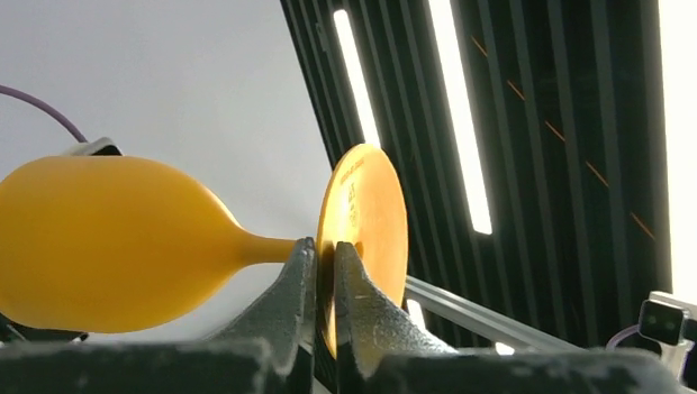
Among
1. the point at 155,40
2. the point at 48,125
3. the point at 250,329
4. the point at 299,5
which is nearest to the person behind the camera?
the point at 250,329

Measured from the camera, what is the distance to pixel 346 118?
282.4 centimetres

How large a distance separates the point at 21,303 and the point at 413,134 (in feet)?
7.794

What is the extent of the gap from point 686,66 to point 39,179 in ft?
5.218

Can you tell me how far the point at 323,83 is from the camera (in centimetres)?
286.8

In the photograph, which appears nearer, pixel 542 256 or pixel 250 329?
pixel 250 329

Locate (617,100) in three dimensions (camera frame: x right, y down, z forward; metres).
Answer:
(0.853, -0.307, 1.547)

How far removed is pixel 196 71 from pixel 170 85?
5.1cm

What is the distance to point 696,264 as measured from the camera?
1.517 m

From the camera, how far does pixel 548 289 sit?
7.135ft

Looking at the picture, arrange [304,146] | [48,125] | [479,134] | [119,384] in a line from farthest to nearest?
[479,134]
[304,146]
[48,125]
[119,384]

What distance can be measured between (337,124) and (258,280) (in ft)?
6.673

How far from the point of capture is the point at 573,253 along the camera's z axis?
2025mm

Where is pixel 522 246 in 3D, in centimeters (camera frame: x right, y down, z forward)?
(76.1, 21.6, 215.2)

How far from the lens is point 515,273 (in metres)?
2.274

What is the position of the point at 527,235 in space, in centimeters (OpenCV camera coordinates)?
(77.0, 16.3, 210.9)

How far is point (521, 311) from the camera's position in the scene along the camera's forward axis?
2332mm

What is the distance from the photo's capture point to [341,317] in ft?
0.301

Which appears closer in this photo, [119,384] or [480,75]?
[119,384]

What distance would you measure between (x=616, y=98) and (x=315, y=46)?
171.1 cm

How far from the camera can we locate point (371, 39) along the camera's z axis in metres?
2.422

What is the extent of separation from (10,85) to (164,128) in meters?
0.223

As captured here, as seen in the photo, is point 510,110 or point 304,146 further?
point 510,110
